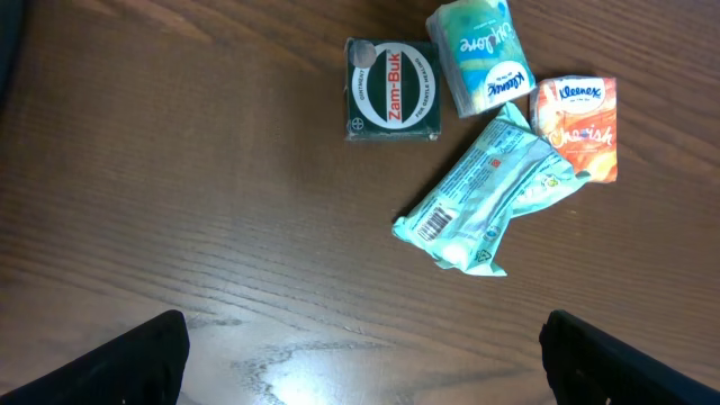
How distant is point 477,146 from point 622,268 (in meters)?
0.166

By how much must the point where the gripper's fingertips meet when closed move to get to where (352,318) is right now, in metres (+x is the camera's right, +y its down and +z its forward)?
(-0.007, 0.050, 0.169)

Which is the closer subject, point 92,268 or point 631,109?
point 92,268

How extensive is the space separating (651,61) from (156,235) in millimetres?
399

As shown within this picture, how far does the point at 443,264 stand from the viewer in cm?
25.0

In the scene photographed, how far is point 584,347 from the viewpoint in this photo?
0.076 m

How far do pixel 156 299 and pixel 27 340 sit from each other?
0.270 ft

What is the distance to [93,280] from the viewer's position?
23.9 cm

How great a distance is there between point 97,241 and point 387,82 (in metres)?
0.218

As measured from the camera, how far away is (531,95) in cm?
26.6

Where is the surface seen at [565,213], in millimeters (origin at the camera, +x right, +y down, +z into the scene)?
(158, 8, 285)

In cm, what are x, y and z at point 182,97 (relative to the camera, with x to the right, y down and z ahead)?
(-12.1, -7.1, 24.4)

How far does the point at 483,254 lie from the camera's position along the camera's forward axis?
233mm

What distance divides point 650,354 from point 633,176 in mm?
149

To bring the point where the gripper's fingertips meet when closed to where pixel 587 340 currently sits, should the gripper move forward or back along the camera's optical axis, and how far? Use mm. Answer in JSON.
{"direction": "back", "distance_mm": 18}

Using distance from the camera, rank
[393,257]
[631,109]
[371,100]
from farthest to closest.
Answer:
[631,109]
[393,257]
[371,100]

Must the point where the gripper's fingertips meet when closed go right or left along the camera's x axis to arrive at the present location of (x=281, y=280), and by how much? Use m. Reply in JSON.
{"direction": "left", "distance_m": 0.056}

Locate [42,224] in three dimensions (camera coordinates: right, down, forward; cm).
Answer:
(-20.8, 1.4, 23.4)

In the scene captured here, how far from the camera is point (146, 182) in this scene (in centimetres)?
24.2

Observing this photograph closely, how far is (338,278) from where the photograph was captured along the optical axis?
0.859ft

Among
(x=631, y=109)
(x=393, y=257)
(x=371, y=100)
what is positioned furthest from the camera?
(x=631, y=109)

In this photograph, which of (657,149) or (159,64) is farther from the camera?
(657,149)

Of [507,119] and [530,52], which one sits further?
[530,52]

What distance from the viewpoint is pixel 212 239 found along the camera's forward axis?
249mm

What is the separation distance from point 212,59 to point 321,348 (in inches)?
8.45

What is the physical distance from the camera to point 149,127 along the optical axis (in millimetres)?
241

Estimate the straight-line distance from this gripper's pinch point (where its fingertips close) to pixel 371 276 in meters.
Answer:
0.171
